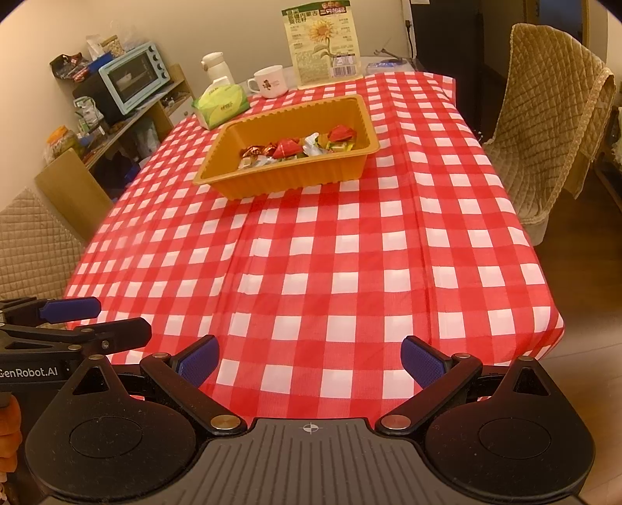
Operator: How far away does the point at (x=441, y=82) sit from the point where this was shot (cm)?
Robot: 61.4cm
Operator: In this image, which is closer: the point at (x=348, y=108) or the point at (x=213, y=37)?
Robot: The point at (x=348, y=108)
Operator: the depth at the point at (x=231, y=132) (cm)?
Robot: 51.8cm
Operator: How far from the point at (x=304, y=153) is the point at (x=213, y=37) (cm)?
Robot: 130.3cm
Operator: The point at (x=180, y=296) — depth (cm)?
Robot: 36.4cm
Operator: Work out how far the point at (x=502, y=257) is from the camera's viewpoint. Give it in cm.
Robot: 28.4cm
